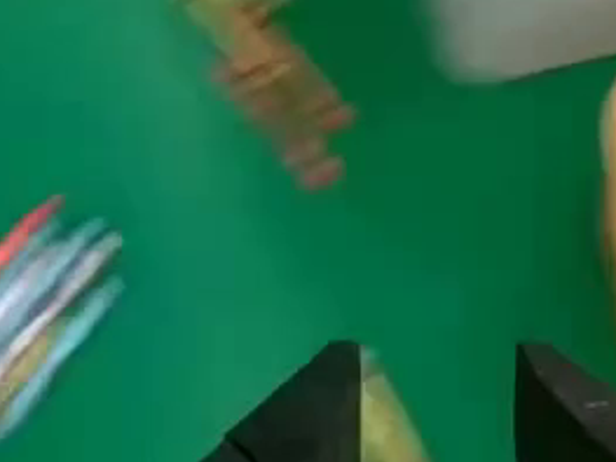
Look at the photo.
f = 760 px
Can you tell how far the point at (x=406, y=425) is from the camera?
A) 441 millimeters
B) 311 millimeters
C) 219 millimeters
B) 311 millimeters
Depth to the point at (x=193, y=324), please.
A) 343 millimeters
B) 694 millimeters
A) 343 millimeters
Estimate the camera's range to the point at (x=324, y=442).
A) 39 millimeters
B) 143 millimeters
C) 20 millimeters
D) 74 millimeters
D) 74 millimeters
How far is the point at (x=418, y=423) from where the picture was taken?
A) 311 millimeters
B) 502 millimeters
A) 311 millimeters
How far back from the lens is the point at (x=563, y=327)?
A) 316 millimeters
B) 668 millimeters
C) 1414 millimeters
A) 316 millimeters
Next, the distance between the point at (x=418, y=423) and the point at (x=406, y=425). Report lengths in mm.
5 millimeters.
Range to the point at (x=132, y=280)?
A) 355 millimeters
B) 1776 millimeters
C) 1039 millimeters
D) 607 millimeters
A) 355 millimeters
